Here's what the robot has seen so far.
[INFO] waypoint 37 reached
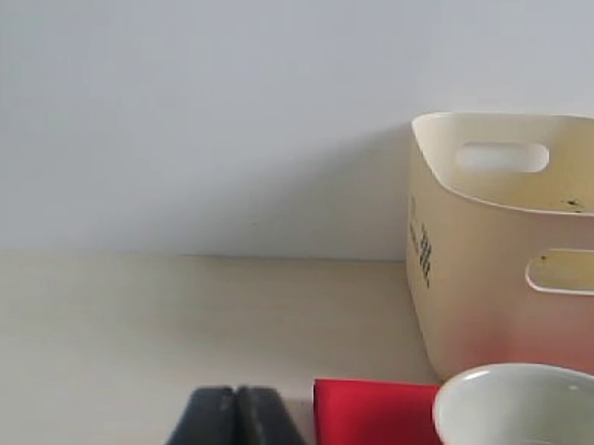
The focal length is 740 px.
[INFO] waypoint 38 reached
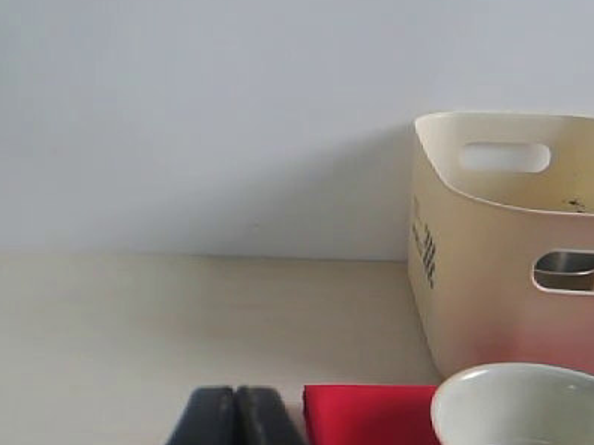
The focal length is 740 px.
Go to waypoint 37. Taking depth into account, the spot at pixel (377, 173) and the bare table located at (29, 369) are 13.6 in apart.
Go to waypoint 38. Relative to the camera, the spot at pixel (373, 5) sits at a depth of 22.4 in.
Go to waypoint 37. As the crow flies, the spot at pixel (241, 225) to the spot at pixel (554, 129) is 11.3 in.
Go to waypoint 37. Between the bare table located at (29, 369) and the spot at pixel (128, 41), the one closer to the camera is the bare table located at (29, 369).
